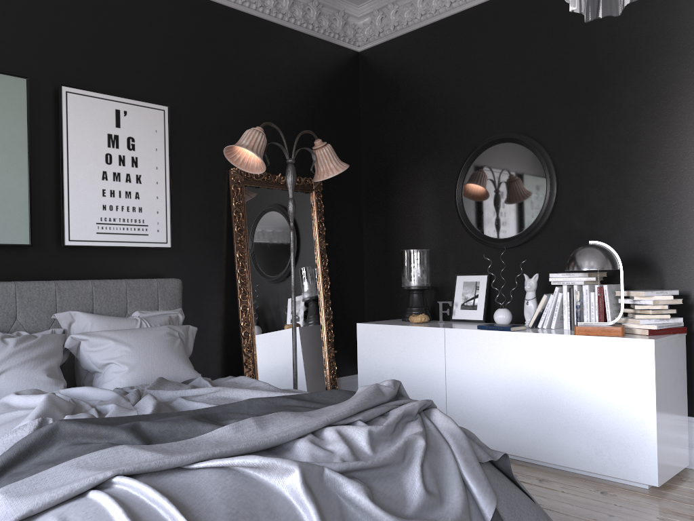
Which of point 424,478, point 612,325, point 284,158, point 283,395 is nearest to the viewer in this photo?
point 424,478

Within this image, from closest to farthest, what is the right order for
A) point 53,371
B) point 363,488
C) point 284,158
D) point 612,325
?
point 363,488, point 53,371, point 612,325, point 284,158

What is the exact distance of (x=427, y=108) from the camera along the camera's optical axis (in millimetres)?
5396

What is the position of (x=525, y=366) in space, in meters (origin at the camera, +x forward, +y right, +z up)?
(4.01, 1.19, -0.63)

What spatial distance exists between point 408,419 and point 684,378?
2239 millimetres

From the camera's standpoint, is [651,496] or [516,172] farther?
[516,172]

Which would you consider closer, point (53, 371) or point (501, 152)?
point (53, 371)

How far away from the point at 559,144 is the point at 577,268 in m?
1.25

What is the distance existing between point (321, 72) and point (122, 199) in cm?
238

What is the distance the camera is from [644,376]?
11.4ft

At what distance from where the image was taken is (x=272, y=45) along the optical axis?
525cm

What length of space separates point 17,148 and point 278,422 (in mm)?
2656

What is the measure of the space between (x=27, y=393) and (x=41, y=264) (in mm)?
1432

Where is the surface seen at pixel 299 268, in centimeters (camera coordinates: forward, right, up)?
(528, -41, 4)

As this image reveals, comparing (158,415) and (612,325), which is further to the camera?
(612,325)

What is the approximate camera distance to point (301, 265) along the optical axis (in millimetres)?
5300

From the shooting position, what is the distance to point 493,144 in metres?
4.88

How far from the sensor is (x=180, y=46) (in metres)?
4.63

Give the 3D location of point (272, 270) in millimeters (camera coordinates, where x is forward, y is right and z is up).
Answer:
(5078, -627, 19)

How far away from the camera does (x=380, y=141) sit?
5812 mm

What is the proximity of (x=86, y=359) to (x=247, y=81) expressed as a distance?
2690 millimetres

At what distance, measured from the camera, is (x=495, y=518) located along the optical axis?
2.28 metres

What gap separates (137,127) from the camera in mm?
4318
